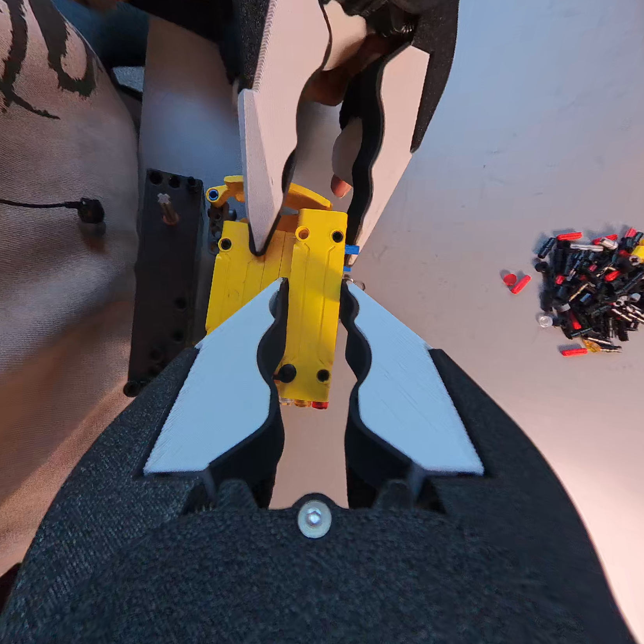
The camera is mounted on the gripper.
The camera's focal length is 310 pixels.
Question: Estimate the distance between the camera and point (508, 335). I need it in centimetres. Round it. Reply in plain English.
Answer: Point (508, 335) is at a depth of 23 centimeters.

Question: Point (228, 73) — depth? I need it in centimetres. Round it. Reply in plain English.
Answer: The photo places point (228, 73) at a depth of 23 centimeters.

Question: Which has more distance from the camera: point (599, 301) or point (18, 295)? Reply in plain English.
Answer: Comparing how far point (18, 295) and point (599, 301) are from the camera, the farther is point (599, 301).

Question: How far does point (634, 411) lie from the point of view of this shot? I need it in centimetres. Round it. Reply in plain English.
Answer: Along the camera's viewing axis, point (634, 411) is 23 centimeters out.

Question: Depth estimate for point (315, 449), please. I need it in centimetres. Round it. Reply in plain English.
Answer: Point (315, 449) sits 23 centimeters from the camera.

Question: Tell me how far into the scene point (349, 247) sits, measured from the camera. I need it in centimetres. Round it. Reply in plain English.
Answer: Point (349, 247) lies at roughly 16 centimeters from the camera.

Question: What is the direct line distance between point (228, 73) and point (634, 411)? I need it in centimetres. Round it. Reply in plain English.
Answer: In the real scene, point (228, 73) and point (634, 411) are separated by 39 centimeters, point to point.

